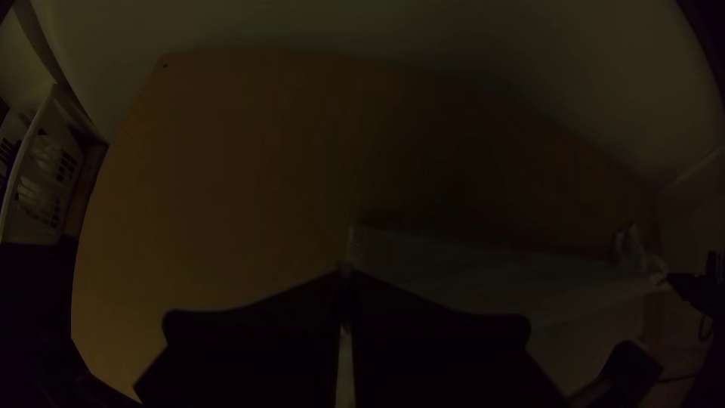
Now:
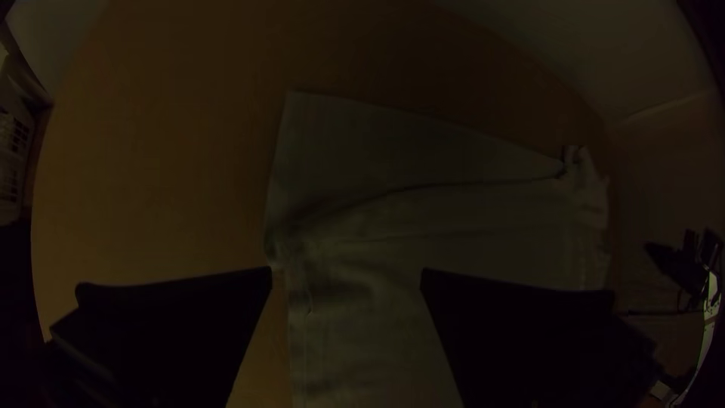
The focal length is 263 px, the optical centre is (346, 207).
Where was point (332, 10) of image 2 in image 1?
[399, 115]
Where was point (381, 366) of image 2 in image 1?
out of view
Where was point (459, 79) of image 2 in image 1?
[526, 196]
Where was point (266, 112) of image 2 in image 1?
[326, 254]
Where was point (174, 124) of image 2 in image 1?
[225, 251]
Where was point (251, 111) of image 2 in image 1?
[308, 250]
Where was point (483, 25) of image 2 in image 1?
[548, 114]
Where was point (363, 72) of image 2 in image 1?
[431, 202]
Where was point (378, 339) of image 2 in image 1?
out of view
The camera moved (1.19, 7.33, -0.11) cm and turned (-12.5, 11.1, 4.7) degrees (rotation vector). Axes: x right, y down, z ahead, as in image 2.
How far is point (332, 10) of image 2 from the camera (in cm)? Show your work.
In image 1: (399, 115)
Lens distortion: too large to triangulate
Depth: about 23.6 cm
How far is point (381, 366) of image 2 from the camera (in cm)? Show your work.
In image 1: out of view, so can't triangulate
Depth: about 19.4 cm
